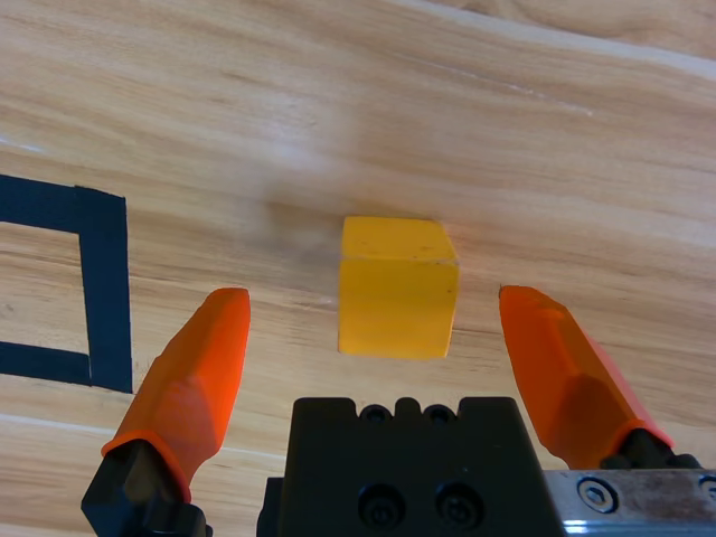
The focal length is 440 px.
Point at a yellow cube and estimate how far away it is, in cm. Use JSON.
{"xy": [398, 288], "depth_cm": 14.3}
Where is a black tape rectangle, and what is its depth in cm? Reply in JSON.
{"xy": [106, 280], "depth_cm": 18.9}
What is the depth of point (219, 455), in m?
0.236
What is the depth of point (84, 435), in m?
0.231
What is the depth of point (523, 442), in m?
0.074
